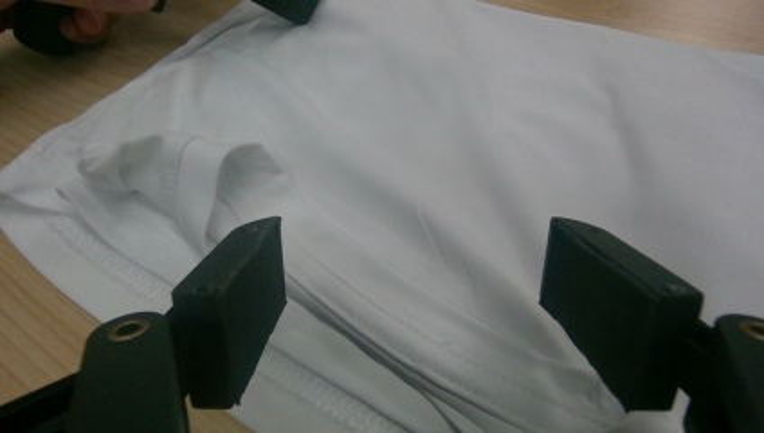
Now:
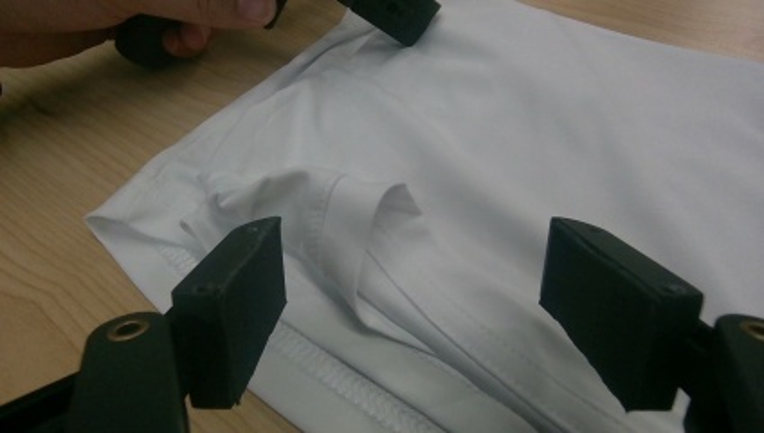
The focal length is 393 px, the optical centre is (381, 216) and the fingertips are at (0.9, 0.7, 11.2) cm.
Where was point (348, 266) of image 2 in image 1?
[200, 216]
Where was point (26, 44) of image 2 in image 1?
out of view
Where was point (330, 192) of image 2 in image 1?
[181, 152]
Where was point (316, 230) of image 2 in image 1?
[172, 187]
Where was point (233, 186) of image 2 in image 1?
[100, 153]
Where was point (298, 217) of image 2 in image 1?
[161, 178]
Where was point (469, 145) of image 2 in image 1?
[338, 111]
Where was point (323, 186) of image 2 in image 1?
[175, 147]
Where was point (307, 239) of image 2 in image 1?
[167, 196]
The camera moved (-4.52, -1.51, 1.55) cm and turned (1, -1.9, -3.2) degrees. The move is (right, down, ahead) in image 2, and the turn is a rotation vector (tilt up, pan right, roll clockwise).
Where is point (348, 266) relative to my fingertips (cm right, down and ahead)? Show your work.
In image 1: (200, 216)
Lens distortion: small
With the camera's turn undone = (200, 216) rotated by (-1, 1.9, 3.2) degrees = (216, 213)
Parallax in x = 216 - 348 = -132 px
Pixels from centre = 216 - 381 = -165 px
Depth = (focal length * move right - pixels from centre * move ahead) / parallax = (393 * (-4.52) - (-165) * 1.55) / (-132) = (-1776.36 - (-255.75)) / (-132) = -1520.61 / (-132) = 11.5 cm
Right of the camera = (x - centre x) * depth / focal length = (348 - 381) * 11.5 / 393 = -1.0 cm
Down from the camera = (y - centre y) * depth / focal length = (266 - 216) * 11.5 / 393 = 1.5 cm
Offset = (right, down, depth) - fingertips = (-1.0, 1.5, 11.5) - (0.9, 0.7, 11.2) = (-1.9, 0.8, 0.3) cm
Is that point where the fingertips would close? yes
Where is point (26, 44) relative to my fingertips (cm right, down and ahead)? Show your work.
In image 1: out of view, so can't triangulate
Depth ≈ 16.5 cm
Right of the camera = (x - centre x) * depth / focal length = (26 - 381) * 16.5 / 393 = -14.9 cm
Down from the camera = (y - centre y) * depth / focal length = (44 - 216) * 16.5 / 393 = -7.2 cm
Offset = (right, down, depth) - fingertips = (-14.9, -7.2, 16.5) - (0.9, 0.7, 11.2) = (-15.8, -7.9, 5.3) cm
Is that point where the fingertips would close? no
